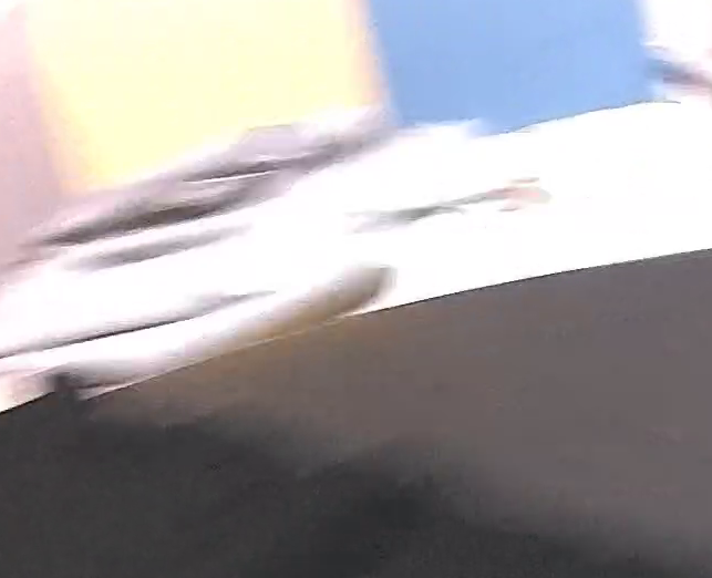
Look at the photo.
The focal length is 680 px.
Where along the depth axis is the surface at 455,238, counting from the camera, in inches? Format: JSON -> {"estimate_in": 23.4}
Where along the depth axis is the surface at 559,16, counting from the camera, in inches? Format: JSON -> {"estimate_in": 30.5}
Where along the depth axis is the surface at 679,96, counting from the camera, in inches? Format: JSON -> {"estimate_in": 29.5}
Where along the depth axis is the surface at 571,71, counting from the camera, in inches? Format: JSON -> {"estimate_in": 31.2}
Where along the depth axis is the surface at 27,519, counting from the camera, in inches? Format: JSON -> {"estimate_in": 11.8}
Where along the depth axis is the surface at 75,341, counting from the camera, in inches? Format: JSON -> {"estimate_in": 26.7}
